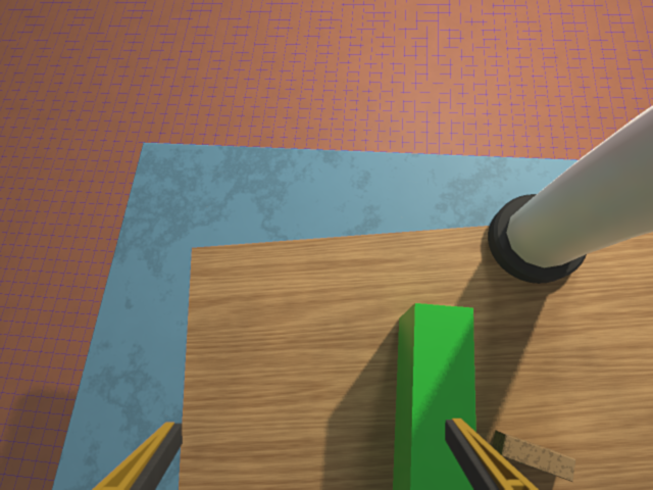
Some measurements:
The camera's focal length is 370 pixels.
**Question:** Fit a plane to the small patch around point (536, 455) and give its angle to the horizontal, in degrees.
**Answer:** 0

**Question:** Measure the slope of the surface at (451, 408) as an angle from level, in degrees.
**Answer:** 0

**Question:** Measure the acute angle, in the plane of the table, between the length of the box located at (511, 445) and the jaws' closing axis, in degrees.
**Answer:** 19

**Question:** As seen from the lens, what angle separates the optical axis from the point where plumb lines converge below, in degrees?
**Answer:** 18

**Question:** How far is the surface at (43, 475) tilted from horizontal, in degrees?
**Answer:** 0

